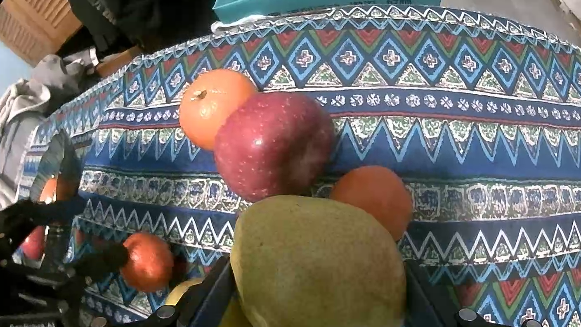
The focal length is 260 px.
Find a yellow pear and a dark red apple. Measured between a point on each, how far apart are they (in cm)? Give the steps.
Yellow pear: pixel (319, 272), depth ≈ 8.4 cm
Dark red apple: pixel (275, 144), depth ≈ 12.7 cm
Gap across the image ≈ 5.7 cm
Depth gap = 12.7 - 8.4 = 4.3 cm
Straight-line distance = √(gap across the image² + depth gap²) = √(5.7² + 4.3²) = 7.1 cm
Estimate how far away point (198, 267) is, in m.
0.18
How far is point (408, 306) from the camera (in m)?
0.09
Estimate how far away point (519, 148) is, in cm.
15.0
